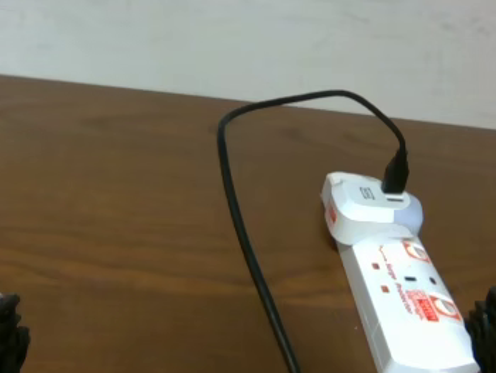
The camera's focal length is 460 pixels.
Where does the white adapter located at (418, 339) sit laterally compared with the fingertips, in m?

0.112 metres to the right

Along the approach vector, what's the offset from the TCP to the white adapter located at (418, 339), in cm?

14.3 centimetres

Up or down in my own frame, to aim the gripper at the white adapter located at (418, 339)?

down

